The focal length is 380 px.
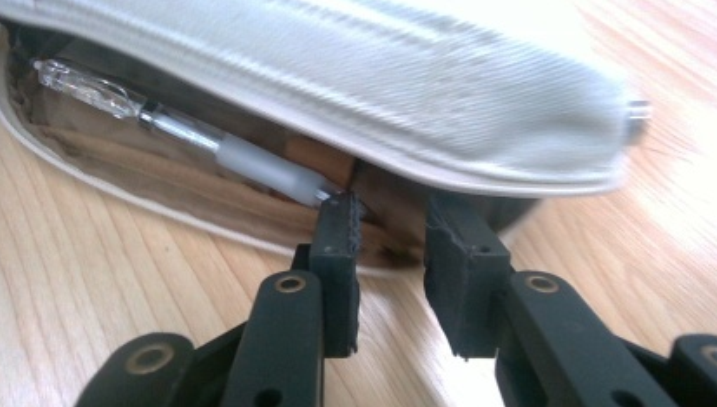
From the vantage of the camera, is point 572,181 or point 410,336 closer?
point 572,181

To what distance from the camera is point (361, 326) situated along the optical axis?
0.121 m

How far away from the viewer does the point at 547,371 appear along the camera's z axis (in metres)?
0.051

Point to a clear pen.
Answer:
(165, 124)

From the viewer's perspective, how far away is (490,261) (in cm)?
6.8

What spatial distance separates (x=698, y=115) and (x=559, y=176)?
0.478ft

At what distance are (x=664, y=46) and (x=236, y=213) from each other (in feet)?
0.709

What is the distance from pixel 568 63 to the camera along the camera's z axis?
65mm

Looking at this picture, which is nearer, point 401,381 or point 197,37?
point 197,37

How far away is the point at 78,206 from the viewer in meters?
0.140

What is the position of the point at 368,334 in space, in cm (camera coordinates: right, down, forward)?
(0.3, 4.2, 12.0)

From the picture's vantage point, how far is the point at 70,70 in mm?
119

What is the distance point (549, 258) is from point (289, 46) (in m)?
0.112

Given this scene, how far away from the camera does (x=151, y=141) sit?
14.0cm

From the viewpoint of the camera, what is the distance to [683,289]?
12.8cm

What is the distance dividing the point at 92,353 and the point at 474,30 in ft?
0.452

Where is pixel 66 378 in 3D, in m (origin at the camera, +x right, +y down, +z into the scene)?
(-0.088, 0.053, 0.113)

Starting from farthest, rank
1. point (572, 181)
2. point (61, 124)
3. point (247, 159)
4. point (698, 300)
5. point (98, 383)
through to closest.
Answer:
1. point (61, 124)
2. point (698, 300)
3. point (247, 159)
4. point (572, 181)
5. point (98, 383)
